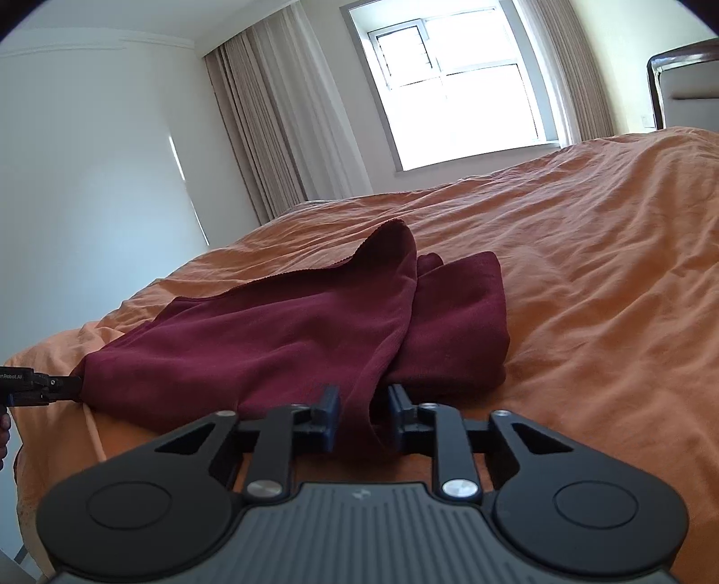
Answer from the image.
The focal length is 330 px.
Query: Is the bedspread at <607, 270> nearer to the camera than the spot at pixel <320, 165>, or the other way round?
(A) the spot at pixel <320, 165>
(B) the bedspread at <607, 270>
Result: B
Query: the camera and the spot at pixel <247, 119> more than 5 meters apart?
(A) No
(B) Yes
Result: A
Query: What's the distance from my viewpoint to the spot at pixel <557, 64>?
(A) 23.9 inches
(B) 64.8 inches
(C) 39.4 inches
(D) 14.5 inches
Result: B
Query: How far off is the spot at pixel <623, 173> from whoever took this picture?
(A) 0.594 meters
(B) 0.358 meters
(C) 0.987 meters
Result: B
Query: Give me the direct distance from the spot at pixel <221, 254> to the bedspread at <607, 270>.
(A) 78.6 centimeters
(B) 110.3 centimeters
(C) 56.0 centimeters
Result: A
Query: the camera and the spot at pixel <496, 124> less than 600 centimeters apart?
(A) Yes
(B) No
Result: A
